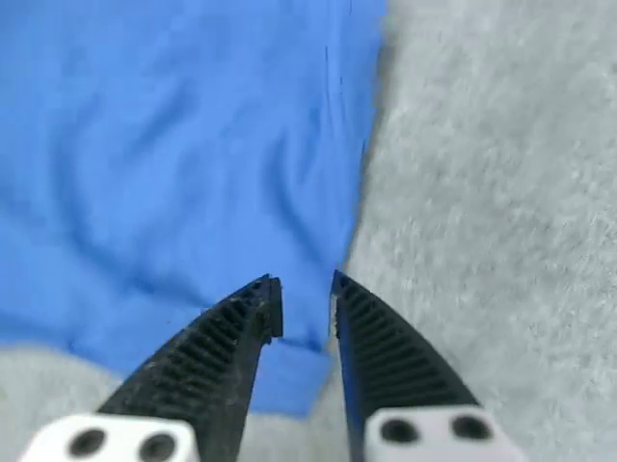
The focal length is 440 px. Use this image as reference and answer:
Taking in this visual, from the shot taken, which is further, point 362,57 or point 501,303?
point 501,303

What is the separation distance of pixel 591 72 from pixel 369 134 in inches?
5.20

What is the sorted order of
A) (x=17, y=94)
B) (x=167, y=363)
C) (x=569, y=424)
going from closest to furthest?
(x=167, y=363)
(x=17, y=94)
(x=569, y=424)

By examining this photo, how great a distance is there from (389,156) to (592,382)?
0.198 metres

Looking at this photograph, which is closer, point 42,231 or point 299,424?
point 42,231

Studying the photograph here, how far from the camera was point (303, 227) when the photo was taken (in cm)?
22.6

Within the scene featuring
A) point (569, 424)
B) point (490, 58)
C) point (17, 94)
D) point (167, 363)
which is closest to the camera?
point (167, 363)

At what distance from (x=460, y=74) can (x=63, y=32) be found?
191mm

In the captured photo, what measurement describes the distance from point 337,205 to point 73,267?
0.132 m

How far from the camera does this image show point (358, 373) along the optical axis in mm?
93

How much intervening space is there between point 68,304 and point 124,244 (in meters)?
0.039

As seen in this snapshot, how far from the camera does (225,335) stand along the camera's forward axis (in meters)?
0.107

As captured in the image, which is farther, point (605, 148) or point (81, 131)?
point (605, 148)

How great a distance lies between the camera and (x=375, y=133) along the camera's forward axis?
0.743 ft

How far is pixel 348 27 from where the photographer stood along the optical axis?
21.5cm

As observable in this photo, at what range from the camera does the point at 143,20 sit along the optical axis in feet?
0.651

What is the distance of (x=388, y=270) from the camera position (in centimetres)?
24.0

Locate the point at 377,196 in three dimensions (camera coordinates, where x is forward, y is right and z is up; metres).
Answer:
(0.232, 0.040, 0.015)

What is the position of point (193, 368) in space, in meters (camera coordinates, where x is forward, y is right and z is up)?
(0.094, -0.023, -0.031)

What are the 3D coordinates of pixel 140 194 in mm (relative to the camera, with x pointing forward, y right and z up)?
(209, -77, 15)

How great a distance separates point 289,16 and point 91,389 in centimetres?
21.2

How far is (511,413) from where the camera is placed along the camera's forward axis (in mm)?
268

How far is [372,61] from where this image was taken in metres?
0.220
